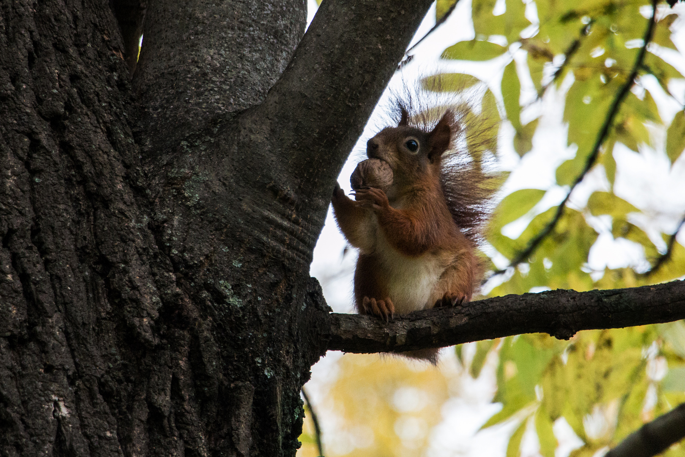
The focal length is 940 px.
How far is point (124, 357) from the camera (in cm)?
50.4
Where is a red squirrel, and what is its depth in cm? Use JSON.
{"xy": [412, 222], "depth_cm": 74.9}
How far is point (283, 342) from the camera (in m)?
0.545
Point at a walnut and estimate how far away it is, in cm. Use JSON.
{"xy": [372, 174], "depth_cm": 75.9}
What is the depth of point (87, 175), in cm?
52.3
